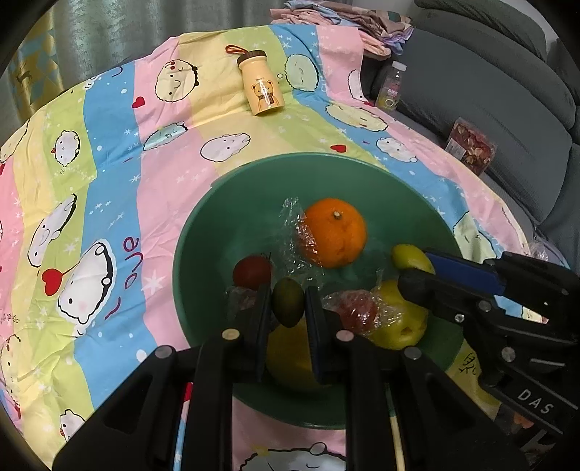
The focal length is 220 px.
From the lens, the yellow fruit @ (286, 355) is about 4.8 inches away.
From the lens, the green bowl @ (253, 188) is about 7.2 inches away.
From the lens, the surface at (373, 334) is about 5.3 inches away.
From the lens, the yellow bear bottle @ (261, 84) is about 14.0 inches away.
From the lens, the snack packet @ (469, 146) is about 14.4 inches away.
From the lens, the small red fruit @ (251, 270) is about 7.0 inches away.
